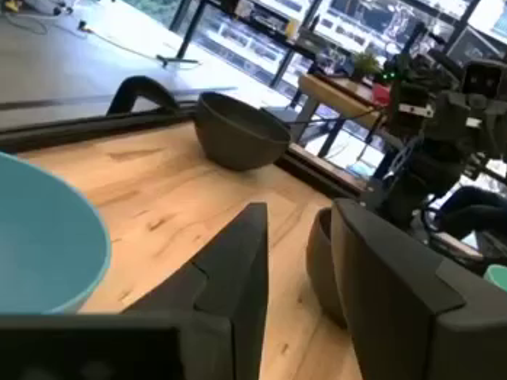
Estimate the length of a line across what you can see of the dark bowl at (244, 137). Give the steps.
Physical span ≈ 13.1 cm
Edge pixels: (195, 119), (283, 155)
Span in the image = √((283 - 195)² + (155 - 119)²) = 95 px
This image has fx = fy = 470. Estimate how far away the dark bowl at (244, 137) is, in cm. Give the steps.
Depth = focal length × physical span / span in the image = 470 × 13.1 / 95 = 64.8 cm
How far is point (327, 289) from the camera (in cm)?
44.2
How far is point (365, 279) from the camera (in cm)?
8.2
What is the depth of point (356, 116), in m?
2.048
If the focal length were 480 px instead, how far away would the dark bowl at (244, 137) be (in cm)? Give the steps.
Depth = focal length × physical span / span in the image = 480 × 13.1 / 95 = 66.2 cm
